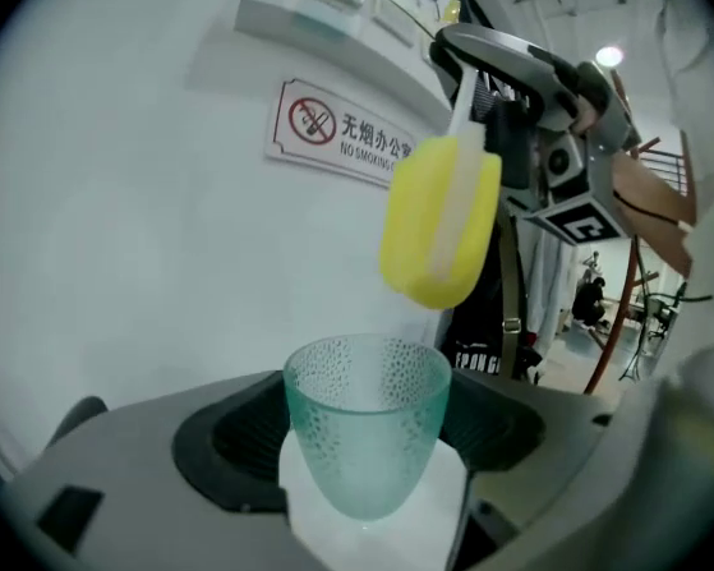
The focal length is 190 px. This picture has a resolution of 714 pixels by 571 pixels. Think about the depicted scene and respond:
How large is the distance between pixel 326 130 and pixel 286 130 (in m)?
0.054

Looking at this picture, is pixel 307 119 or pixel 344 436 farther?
pixel 307 119

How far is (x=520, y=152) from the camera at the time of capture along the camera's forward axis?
0.098 metres

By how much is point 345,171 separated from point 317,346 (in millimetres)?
230

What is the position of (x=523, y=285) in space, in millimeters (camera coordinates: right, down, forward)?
(352, 5, 332)

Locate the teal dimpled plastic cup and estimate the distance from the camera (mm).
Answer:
(367,427), 64 mm

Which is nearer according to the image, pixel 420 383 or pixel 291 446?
pixel 420 383

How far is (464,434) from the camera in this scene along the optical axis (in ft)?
0.223

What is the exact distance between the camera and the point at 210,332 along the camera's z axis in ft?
0.601

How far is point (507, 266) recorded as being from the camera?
32.2cm

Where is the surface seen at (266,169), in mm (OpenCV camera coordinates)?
(-101, -127, 181)

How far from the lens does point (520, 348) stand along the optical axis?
1.026 feet

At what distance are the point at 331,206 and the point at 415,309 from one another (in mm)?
272

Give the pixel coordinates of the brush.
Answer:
(440,222)

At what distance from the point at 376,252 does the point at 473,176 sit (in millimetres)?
231

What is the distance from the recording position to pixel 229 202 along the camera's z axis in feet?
0.552

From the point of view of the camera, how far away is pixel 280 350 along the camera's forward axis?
23.8cm

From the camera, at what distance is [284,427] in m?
0.083
